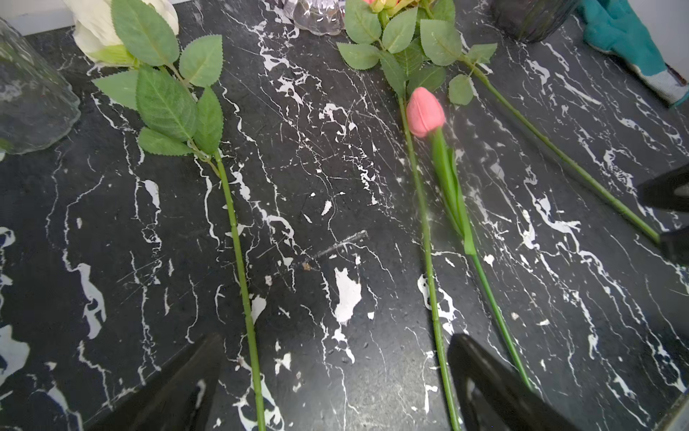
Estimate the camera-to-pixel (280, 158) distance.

About 0.234 m.

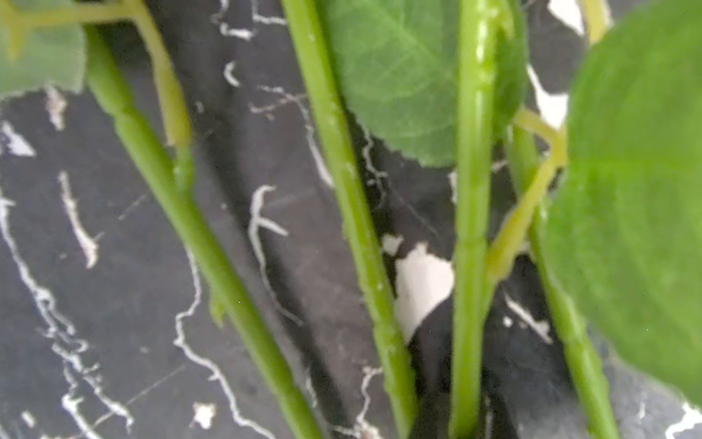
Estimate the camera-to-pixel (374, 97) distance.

About 0.077 m.

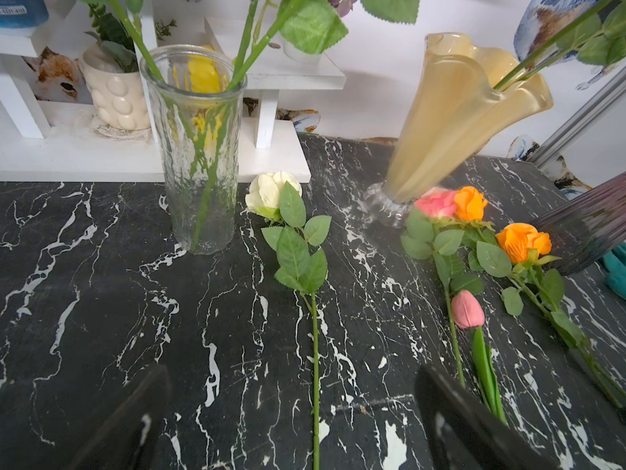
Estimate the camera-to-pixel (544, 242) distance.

About 0.447 m.

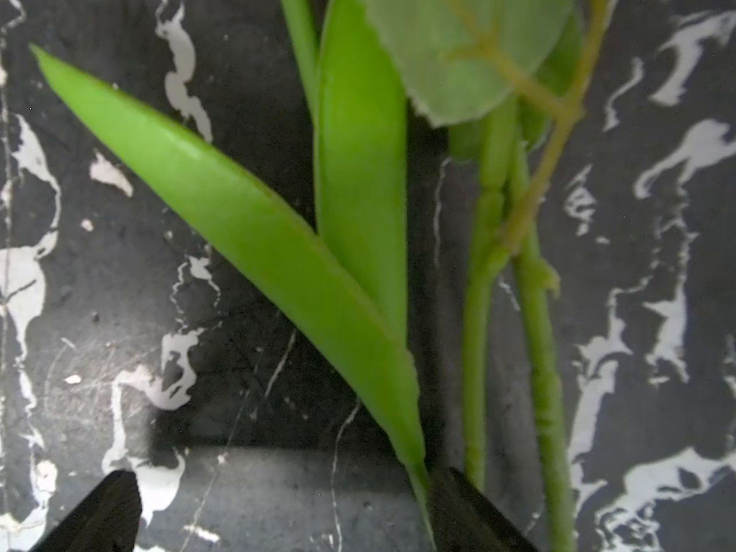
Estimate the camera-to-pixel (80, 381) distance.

About 0.087 m.

